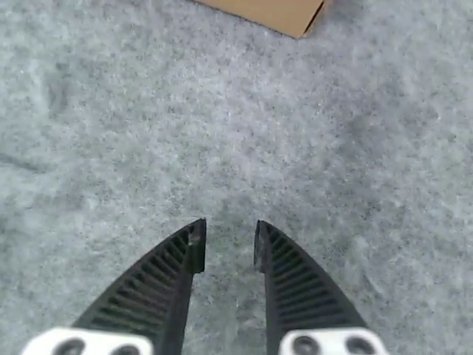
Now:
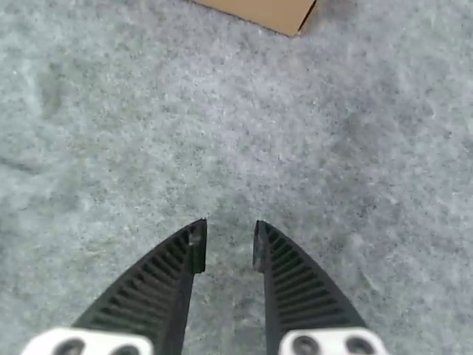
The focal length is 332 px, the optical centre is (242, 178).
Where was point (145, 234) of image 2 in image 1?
[150, 234]
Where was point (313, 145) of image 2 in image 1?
[318, 147]
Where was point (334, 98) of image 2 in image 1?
[339, 101]
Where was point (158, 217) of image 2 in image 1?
[163, 218]
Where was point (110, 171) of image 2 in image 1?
[115, 171]
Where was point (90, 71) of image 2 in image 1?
[96, 71]
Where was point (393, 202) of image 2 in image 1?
[397, 205]
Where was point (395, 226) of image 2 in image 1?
[399, 229]
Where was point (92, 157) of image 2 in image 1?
[98, 156]
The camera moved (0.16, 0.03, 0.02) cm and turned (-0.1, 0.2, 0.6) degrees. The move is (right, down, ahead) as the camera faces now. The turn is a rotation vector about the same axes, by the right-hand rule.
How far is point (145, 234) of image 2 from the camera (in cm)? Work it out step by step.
In image 1: (150, 234)
Lens distortion: small
Without the rotation = (150, 234) rotated by (0.1, -0.2, -0.6) degrees = (149, 234)
Disparity in x = 149 - 145 = 4 px, too small to triangulate
Depth ≈ 13.8 cm
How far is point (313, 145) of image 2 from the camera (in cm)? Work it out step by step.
In image 1: (318, 147)
Lens distortion: small
Without the rotation = (318, 147) rotated by (0.1, -0.2, -0.6) degrees = (316, 146)
Disparity in x = 316 - 313 = 3 px, too small to triangulate
Depth ≈ 15.4 cm
